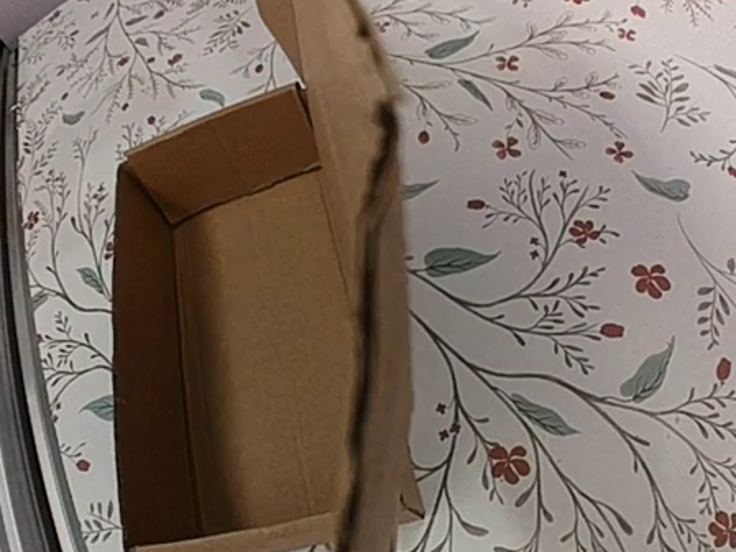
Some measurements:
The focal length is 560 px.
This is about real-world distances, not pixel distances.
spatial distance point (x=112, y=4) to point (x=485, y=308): 455 millimeters.
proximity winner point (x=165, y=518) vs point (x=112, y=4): Point (x=165, y=518).
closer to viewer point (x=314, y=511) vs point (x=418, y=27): Point (x=314, y=511).
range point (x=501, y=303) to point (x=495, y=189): 57 millimeters.
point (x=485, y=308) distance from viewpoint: 225 millimeters.
